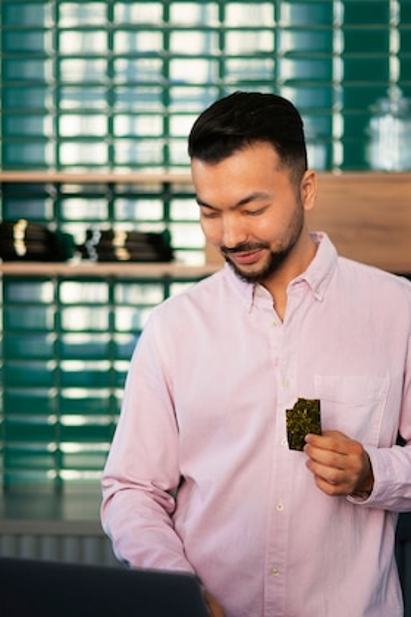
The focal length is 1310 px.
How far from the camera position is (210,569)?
95.5 inches

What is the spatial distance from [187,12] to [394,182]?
0.89m

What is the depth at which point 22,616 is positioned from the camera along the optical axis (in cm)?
172

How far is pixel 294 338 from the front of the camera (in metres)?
2.41

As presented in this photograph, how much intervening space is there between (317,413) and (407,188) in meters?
1.92

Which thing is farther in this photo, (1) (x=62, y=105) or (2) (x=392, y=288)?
(1) (x=62, y=105)

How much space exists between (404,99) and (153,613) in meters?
2.76

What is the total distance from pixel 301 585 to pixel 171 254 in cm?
182

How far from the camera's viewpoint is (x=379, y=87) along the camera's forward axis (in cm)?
417

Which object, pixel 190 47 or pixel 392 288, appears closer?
pixel 392 288

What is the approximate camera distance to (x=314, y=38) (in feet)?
13.8

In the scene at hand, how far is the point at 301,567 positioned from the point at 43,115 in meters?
2.32

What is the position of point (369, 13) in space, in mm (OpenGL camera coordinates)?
(521, 936, -4186)

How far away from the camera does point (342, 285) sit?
2.49 meters

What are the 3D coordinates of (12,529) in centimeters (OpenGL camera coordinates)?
(-54, -62, -367)

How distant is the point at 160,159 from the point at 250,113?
79.5 inches

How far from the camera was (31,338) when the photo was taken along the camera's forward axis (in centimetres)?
430

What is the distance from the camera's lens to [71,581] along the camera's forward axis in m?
1.66

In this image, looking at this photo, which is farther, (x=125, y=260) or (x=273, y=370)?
(x=125, y=260)

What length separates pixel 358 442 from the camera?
86.2 inches

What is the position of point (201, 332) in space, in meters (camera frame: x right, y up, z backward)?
(-0.01, -0.05, -2.46)
